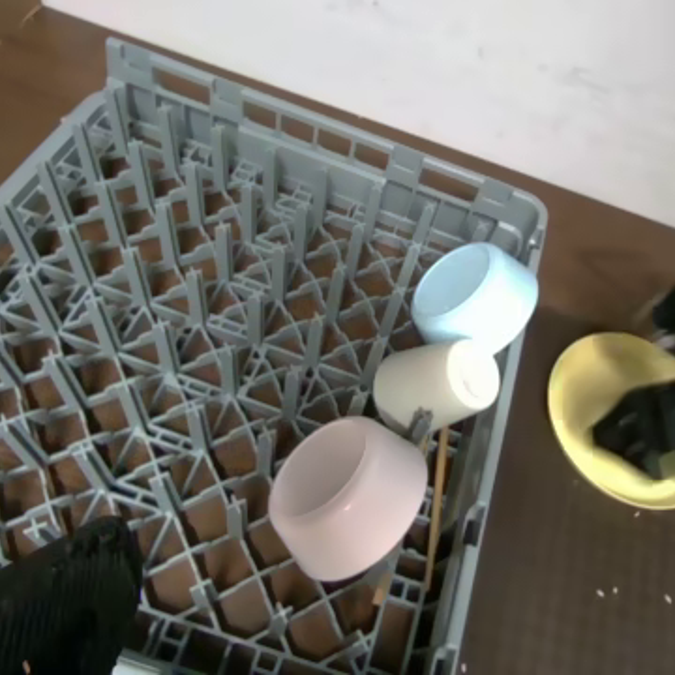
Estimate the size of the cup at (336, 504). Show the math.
Real size ≈ 10.7 cm
Opposite edges: (290, 551), (403, 439)
Size in the image = sqrt((403 - 290)^2 + (551 - 439)^2) = 159 px
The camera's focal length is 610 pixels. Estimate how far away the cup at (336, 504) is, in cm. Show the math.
Depth = focal length * real size / size in the image = 610 * 10.7 / 159 = 41.1 cm
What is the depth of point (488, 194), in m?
0.615
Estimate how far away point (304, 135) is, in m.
0.648
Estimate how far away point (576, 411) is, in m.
0.596
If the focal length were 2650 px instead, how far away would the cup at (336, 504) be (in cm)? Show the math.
Depth = focal length * real size / size in the image = 2650 * 10.7 / 159 = 178.3 cm
